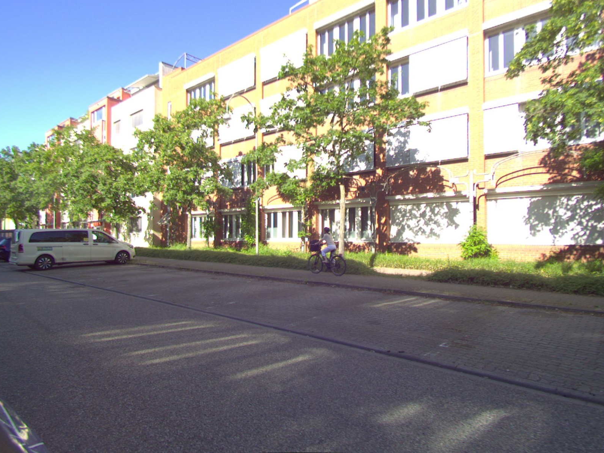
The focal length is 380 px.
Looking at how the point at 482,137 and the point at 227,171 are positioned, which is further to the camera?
the point at 227,171

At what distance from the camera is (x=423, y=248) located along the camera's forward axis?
697 inches

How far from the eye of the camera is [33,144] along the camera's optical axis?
42.7 m

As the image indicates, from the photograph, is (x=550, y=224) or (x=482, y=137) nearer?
(x=550, y=224)

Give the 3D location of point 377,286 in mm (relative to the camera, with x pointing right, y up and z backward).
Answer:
(2149, -1652, -10703)

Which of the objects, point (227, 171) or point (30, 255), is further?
point (227, 171)

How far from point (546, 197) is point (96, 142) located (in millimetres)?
35469

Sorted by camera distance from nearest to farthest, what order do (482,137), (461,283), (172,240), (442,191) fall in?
1. (461,283)
2. (482,137)
3. (442,191)
4. (172,240)

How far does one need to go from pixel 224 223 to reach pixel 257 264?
38.3 ft

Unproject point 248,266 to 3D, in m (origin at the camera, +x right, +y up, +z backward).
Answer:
(-2.47, -1.81, -17.63)

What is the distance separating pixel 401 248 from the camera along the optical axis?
18445 millimetres

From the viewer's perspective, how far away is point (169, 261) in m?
21.1

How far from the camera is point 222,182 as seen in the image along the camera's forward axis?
25.0 m

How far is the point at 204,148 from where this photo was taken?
75.9ft

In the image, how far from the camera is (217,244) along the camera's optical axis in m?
28.0

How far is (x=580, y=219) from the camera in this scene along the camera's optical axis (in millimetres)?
13992

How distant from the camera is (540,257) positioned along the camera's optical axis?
1464 cm

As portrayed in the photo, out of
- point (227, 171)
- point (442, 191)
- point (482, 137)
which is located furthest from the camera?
point (227, 171)

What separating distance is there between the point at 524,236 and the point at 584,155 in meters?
3.71

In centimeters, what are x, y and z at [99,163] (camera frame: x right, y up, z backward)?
(-1450, 441, -2709)

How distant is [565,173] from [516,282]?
6.27 meters

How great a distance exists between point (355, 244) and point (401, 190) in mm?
3745

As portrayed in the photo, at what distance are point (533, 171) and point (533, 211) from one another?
1.55 meters
